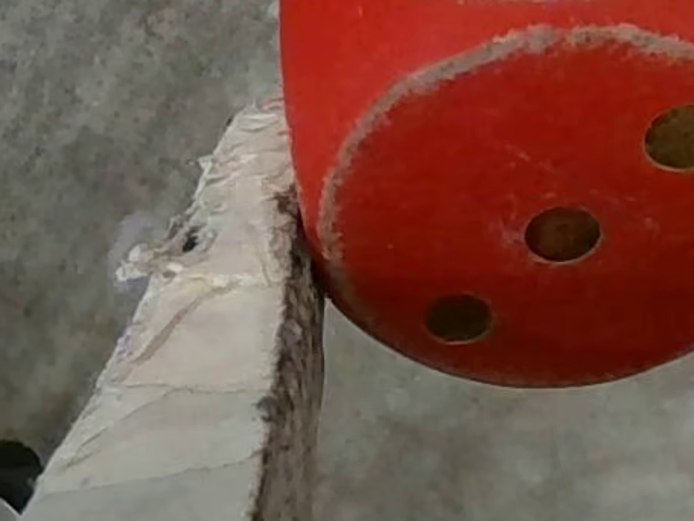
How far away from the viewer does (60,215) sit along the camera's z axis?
69.1cm

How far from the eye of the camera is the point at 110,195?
686 millimetres

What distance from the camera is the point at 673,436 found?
601 mm

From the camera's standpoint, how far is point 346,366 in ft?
2.111

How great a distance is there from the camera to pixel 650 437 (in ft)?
1.979

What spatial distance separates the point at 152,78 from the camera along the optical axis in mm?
692

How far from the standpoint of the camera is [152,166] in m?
0.683

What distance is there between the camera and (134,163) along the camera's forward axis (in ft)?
2.251
